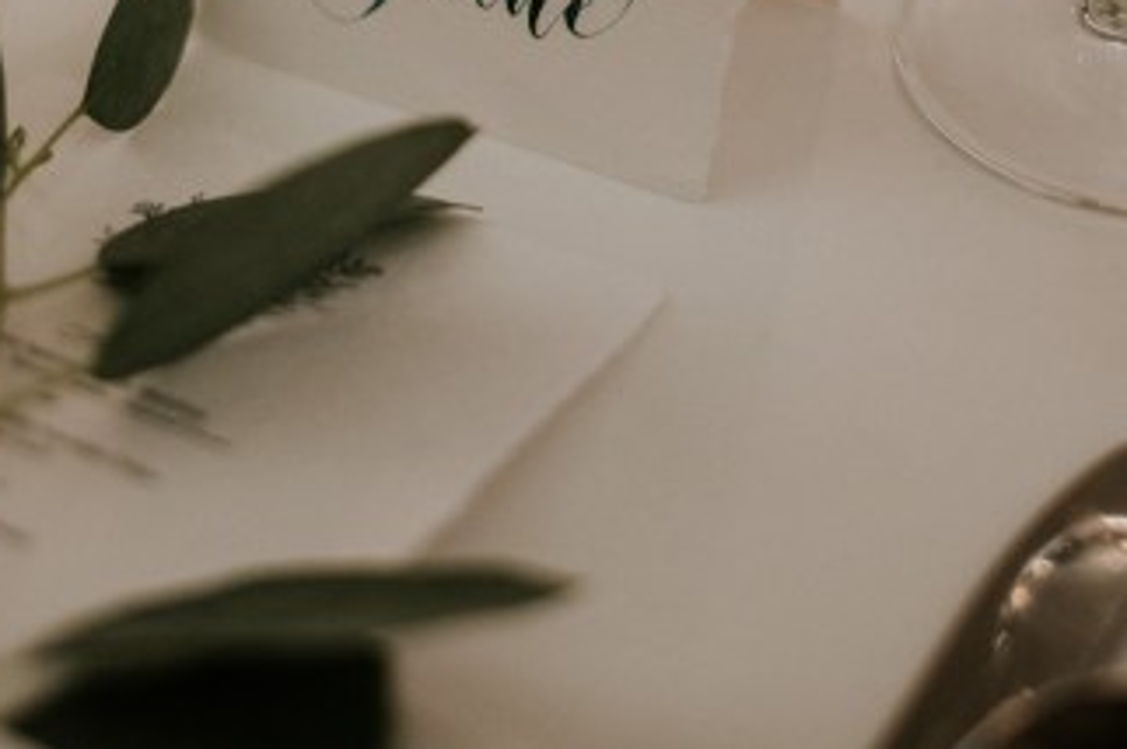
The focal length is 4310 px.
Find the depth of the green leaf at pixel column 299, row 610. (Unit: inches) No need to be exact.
I'd say 21 inches.
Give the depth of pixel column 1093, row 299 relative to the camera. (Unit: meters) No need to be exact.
About 0.65 meters.
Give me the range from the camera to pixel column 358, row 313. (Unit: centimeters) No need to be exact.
Depth: 62 centimeters.
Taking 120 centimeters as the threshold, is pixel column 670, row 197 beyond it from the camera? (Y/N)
N
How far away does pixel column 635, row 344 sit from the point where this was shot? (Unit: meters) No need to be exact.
0.63 meters from the camera.
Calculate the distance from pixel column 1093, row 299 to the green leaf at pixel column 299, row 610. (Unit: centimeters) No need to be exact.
Estimated: 17 centimeters.
